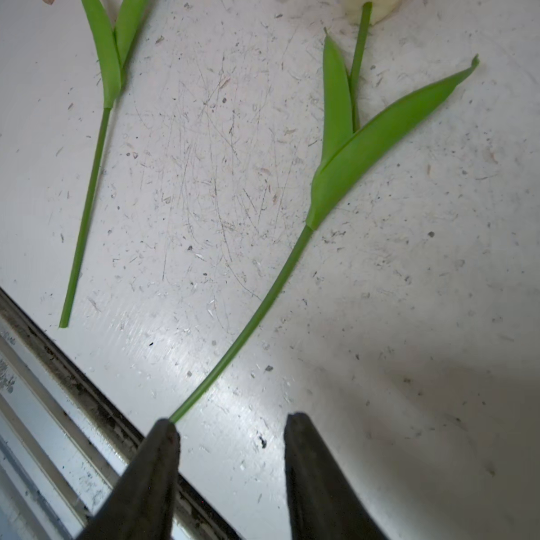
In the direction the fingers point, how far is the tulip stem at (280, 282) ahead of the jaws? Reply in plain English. Looking down the gripper's axis, the fingertips are behind the tulip stem at (280, 282) by 9.5 centimetres.
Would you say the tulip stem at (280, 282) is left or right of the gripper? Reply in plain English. To line up with the tulip stem at (280, 282), the gripper must shift right.
